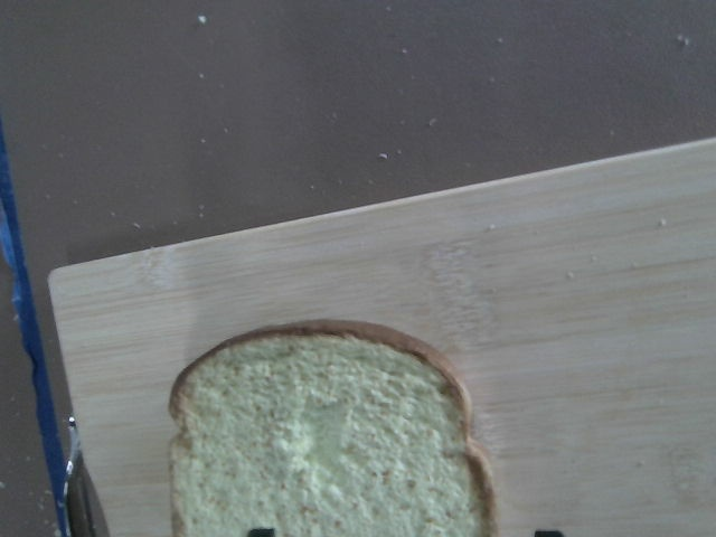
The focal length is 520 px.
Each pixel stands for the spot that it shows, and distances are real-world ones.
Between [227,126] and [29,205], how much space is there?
102 millimetres

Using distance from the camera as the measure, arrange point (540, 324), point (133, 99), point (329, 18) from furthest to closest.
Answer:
point (133, 99)
point (329, 18)
point (540, 324)

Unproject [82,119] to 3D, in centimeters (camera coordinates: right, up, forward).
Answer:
(-12.0, 6.4, 22.3)

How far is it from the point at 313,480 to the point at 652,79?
0.18 meters

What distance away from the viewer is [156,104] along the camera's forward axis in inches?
8.47

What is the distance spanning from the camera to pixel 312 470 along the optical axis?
0.590ft

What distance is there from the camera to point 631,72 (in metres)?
0.18

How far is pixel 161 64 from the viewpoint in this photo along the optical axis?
21.3cm

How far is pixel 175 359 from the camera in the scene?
0.20m

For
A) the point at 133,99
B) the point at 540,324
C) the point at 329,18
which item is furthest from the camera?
the point at 133,99

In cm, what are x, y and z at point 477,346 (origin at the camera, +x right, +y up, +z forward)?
(4.1, -2.7, 17.8)

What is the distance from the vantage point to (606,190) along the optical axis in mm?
166

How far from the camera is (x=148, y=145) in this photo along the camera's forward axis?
0.22 metres

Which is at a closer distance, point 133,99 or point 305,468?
point 305,468

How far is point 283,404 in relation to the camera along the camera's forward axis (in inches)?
7.03

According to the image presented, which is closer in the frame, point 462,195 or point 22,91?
point 462,195

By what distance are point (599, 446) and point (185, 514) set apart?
14.6cm

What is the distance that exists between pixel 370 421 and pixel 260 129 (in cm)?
12.0

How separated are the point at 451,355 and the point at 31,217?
194mm

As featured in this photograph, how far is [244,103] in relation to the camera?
20.7 centimetres

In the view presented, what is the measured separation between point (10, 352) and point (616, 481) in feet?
0.85

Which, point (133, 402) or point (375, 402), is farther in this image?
point (133, 402)

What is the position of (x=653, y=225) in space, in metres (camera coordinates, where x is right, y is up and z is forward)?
(0.093, 0.013, 0.164)
